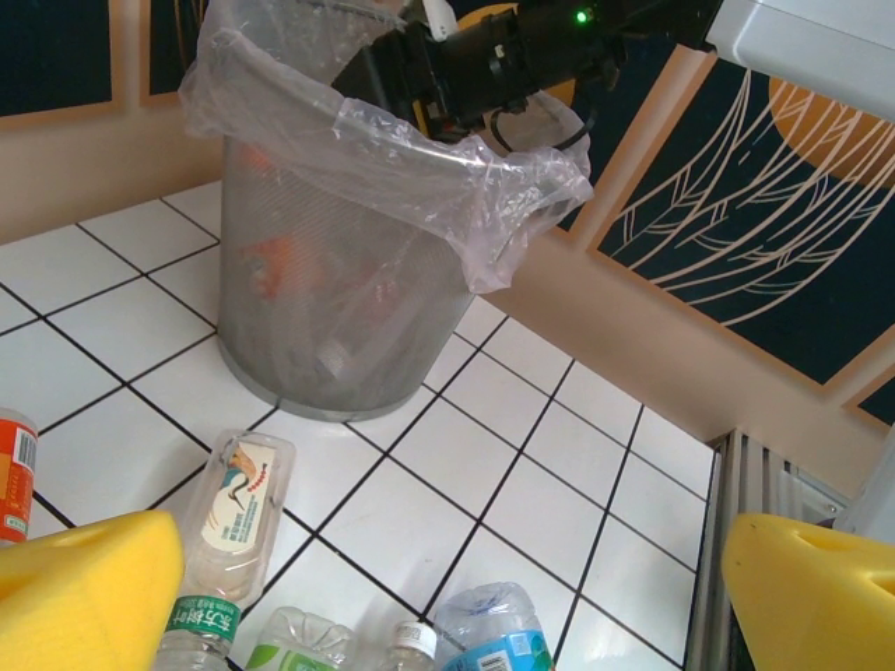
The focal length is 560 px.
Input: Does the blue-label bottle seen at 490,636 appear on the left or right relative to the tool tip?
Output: right
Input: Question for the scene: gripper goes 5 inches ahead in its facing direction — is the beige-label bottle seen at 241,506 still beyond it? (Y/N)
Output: Y
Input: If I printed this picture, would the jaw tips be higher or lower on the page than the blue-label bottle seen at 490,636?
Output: higher
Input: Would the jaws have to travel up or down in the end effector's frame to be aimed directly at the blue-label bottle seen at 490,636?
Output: down
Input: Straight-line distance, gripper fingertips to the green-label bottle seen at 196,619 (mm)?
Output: approximately 283 millimeters
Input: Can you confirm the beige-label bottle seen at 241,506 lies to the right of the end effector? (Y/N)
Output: N
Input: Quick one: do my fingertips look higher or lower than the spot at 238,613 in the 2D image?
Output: higher
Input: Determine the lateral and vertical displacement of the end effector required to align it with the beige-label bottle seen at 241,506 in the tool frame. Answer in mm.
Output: left by 132 millimeters, down by 179 millimeters
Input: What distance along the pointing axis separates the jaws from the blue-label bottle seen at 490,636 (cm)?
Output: approximately 15.6 centimeters
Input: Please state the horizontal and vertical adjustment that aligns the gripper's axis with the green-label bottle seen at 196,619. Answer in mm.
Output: left by 141 millimeters, down by 205 millimeters
